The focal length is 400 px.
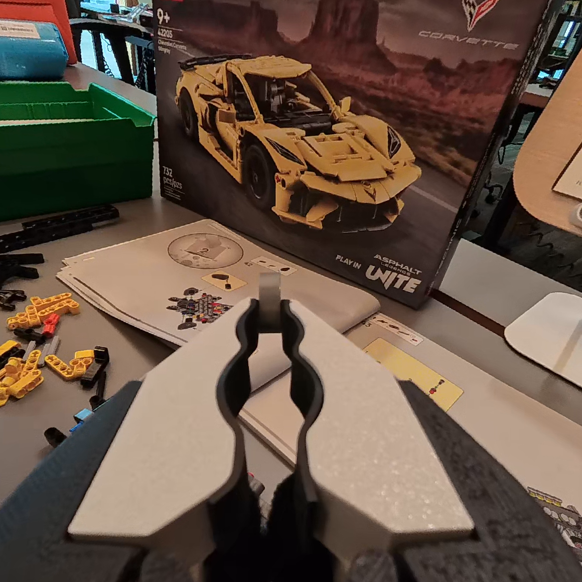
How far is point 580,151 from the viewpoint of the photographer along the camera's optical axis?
1.085ft

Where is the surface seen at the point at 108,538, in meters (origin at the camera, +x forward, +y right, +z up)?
(0.057, -0.029, -0.039)

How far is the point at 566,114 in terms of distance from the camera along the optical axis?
34.2cm

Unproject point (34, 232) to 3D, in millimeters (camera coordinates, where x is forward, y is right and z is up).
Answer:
(433, -276, 58)

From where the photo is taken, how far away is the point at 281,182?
18.10 inches

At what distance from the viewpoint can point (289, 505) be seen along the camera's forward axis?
217 millimetres

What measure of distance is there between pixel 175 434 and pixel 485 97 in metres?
0.349

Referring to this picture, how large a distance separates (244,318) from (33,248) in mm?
410

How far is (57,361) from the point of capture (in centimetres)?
29.1

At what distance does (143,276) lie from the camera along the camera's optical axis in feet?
1.335

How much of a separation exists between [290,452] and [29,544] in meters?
0.211

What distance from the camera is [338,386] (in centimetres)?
9.2

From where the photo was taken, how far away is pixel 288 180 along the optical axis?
45.4 cm

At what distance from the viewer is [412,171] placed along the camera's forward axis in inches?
14.92

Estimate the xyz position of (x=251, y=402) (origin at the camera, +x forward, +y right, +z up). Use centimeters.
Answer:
(28.3, -3.0, -8.3)

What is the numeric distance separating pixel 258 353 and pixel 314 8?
0.300 meters
